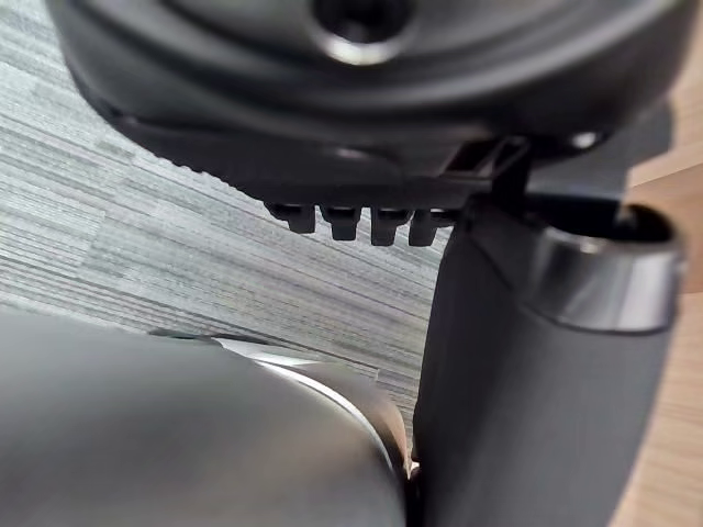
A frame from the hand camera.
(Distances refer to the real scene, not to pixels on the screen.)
Measured point to point, point <138, 337> and point <112, 253> are 49.6 cm apart.
The camera sees point <179, 208> at a depth of 49.3 cm.
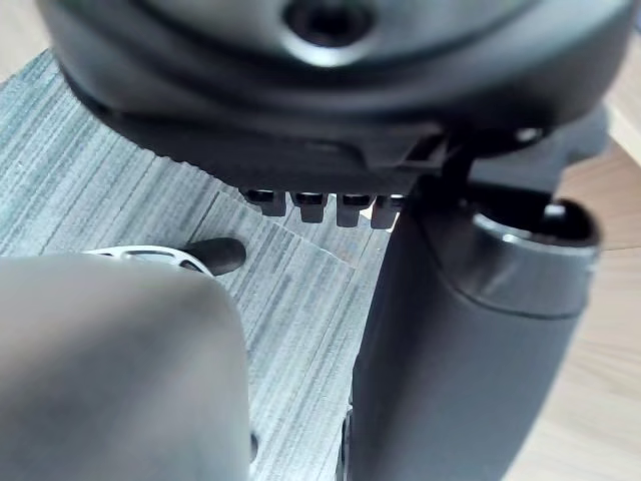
Measured point to point, point <89, 37> and point <4, 104> are 68.5 cm apart.
The camera sees point <4, 104> at a depth of 46.3 cm.
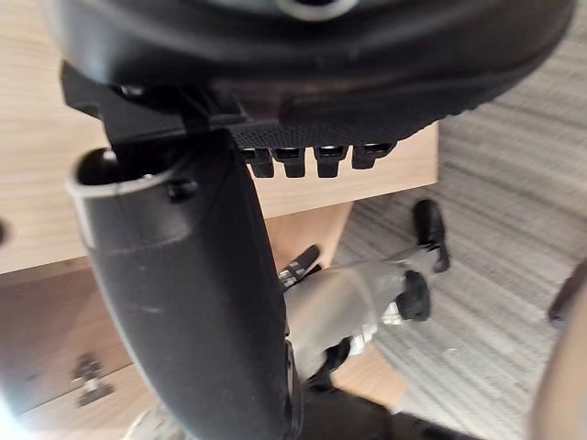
Measured point to point, point <322, 134> and point <257, 18> are 3.5 cm apart.
The camera sees point <322, 134> at a depth of 7.1 cm.
